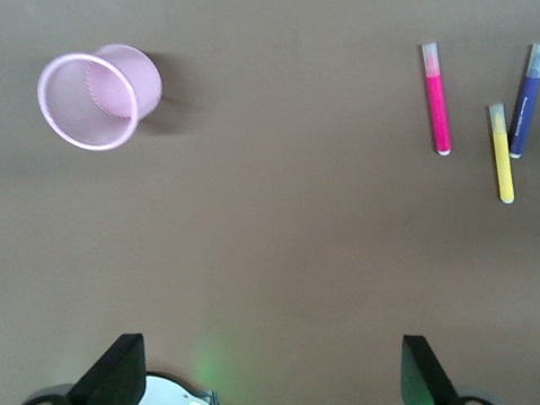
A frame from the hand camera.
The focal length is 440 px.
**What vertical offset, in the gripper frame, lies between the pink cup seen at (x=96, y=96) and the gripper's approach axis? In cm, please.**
14.7 up

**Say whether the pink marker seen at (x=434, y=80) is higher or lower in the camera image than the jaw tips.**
higher

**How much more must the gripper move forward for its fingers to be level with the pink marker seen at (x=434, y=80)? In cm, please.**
33.9

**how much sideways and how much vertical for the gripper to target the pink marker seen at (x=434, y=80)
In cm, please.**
15.9 to the right, 16.4 up

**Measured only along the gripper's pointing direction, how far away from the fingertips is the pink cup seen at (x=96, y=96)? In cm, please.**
33.8

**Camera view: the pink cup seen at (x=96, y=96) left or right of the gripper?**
left

